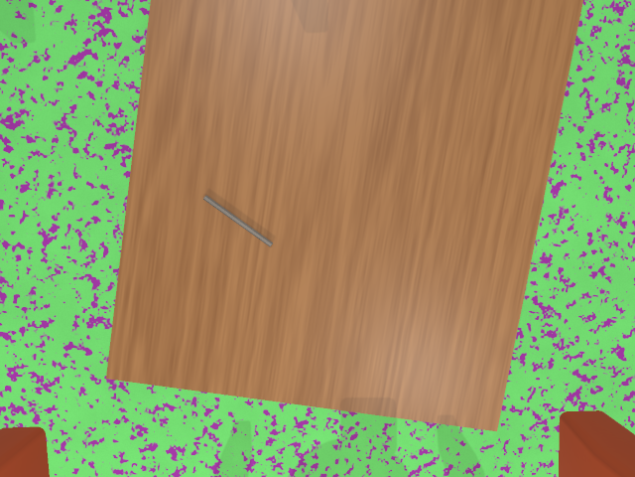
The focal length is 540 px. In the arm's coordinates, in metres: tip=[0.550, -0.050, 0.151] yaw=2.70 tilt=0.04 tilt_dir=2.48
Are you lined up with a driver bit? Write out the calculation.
Driver bit: pixel (237, 221)
Spot straight below the gripper: (318, 271)
Offset right in the picture: about -0.046 m
Offset up in the picture: about 0.032 m
Picture right, in the arm's axes = (cos(yaw), sin(yaw)) = (cos(2.70), sin(2.70)) = (-0.904, 0.427)
Picture up, in the arm's axes = (-sin(yaw), cos(yaw)) = (-0.427, -0.904)
Move = offset right * picture right + offset up * picture up = -0.046 * (-0.904, 0.427) + 0.032 * (-0.427, -0.904) = (0.028, -0.049) m
New position = tip + move = (0.550, -0.050) + (0.028, -0.049) = (0.578, -0.099) m
Length of the move = sqrt(0.028^2 + (-0.049)^2) = 0.056 m
Lined up (within 0.02 m)? 0.056 >= 0.02, so no
